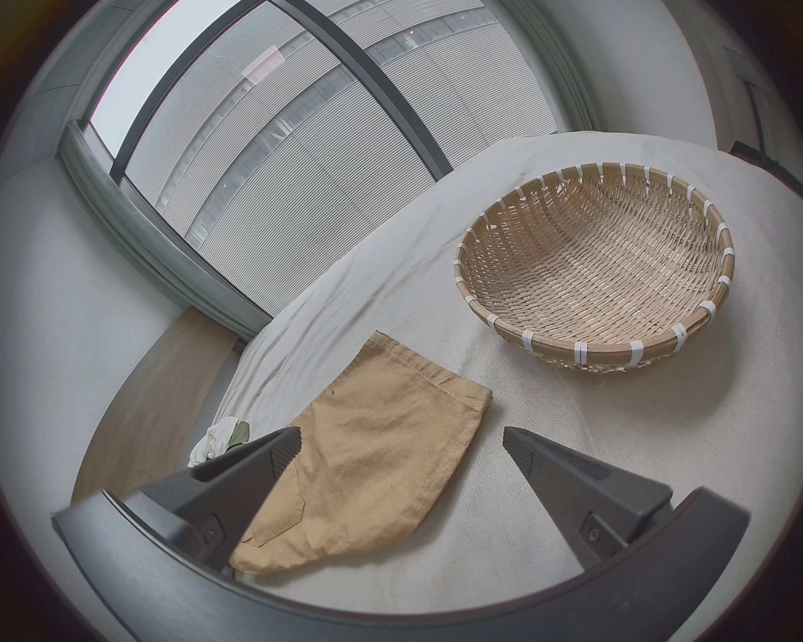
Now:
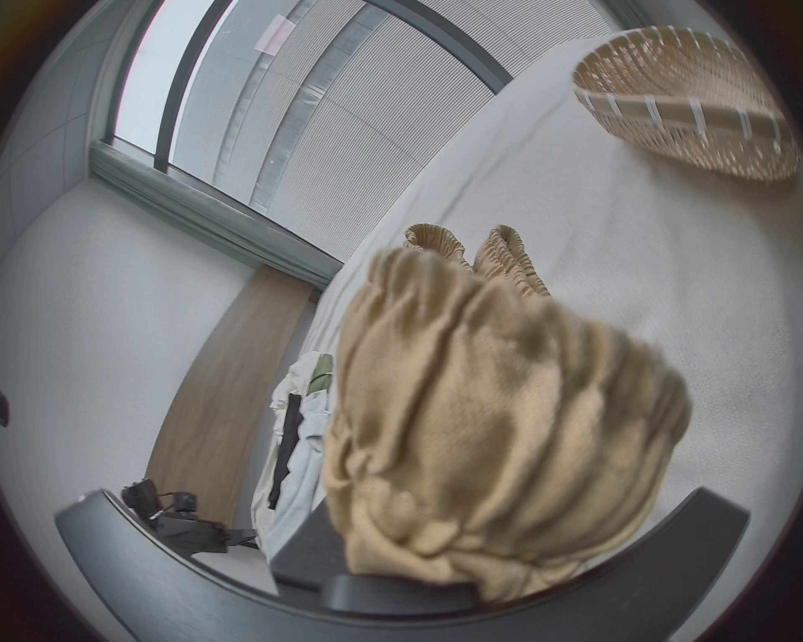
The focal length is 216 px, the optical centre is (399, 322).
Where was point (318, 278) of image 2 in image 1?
[244, 329]
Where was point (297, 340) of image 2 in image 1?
[216, 393]
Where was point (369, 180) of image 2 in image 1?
[307, 244]
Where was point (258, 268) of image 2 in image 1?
[185, 309]
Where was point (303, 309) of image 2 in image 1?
[224, 360]
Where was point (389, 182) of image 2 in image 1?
[326, 248]
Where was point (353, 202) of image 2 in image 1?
[288, 261]
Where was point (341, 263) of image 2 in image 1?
[270, 318]
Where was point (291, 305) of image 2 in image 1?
[213, 355]
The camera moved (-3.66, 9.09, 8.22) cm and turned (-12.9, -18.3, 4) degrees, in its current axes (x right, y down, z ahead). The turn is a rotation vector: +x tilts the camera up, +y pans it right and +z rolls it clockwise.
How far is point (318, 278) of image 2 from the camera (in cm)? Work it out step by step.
Match in image 1: (244, 329)
Lens distortion: too large to triangulate
Estimated depth ≈ 137.8 cm
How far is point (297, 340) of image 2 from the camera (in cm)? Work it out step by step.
Match in image 1: (216, 393)
Lens distortion: too large to triangulate
Estimated depth ≈ 117.5 cm
